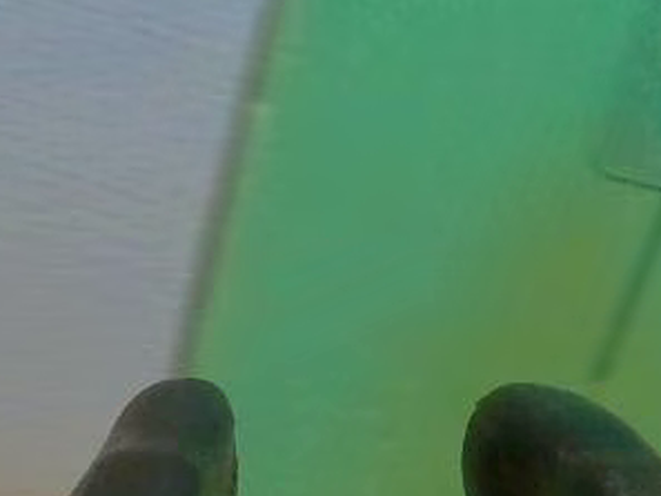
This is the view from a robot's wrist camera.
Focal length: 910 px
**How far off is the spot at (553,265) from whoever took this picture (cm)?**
roughly 21.8 cm

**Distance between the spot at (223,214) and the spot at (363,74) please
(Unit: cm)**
roughly 4.2 cm

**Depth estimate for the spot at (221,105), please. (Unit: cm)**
roughly 19.6 cm

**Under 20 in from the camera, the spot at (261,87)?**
yes

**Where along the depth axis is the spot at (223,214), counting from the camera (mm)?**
roughly 201 mm

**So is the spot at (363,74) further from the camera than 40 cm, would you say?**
no

